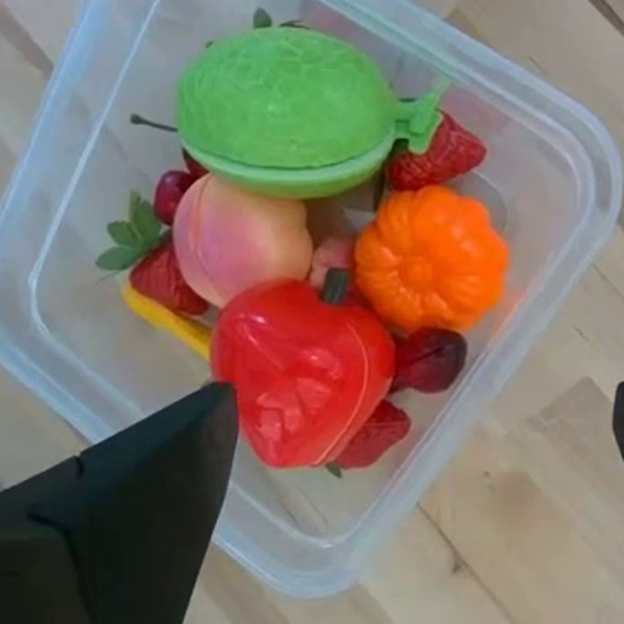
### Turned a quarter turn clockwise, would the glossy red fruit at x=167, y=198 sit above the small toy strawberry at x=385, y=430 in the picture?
Yes.

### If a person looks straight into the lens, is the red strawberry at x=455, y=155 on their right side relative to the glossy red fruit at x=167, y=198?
No.

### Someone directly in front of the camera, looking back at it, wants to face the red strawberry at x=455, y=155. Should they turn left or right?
Left.

